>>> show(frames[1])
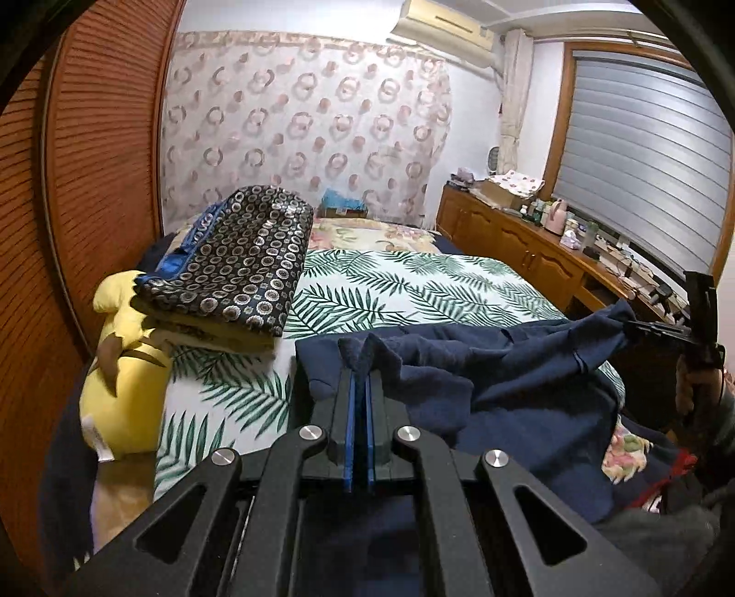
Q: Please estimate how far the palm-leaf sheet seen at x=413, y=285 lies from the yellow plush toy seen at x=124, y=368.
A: 458 mm
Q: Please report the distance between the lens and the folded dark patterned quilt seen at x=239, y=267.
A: 297 mm
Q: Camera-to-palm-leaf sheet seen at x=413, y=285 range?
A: 447 mm
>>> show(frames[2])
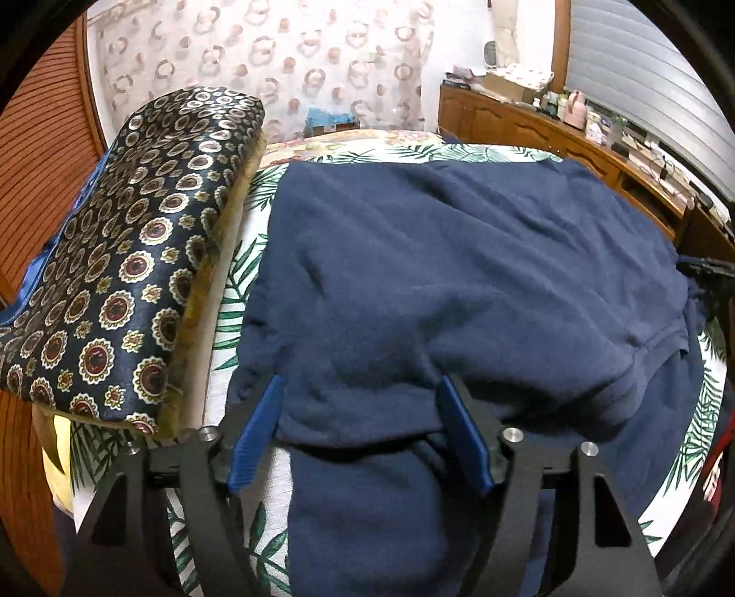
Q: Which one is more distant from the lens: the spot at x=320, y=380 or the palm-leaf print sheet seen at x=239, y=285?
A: The palm-leaf print sheet seen at x=239, y=285
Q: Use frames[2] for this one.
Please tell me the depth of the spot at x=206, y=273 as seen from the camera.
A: 121 mm
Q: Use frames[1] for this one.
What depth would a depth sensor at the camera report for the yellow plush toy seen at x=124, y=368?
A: 291 mm
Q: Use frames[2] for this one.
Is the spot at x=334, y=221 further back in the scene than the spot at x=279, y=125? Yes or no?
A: No
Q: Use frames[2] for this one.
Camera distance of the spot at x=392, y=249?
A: 149 mm
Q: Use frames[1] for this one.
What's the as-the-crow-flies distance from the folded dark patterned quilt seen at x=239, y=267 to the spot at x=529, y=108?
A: 2417 mm
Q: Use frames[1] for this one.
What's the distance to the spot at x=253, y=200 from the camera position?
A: 394 mm
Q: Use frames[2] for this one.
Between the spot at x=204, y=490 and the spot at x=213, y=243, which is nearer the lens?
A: The spot at x=204, y=490
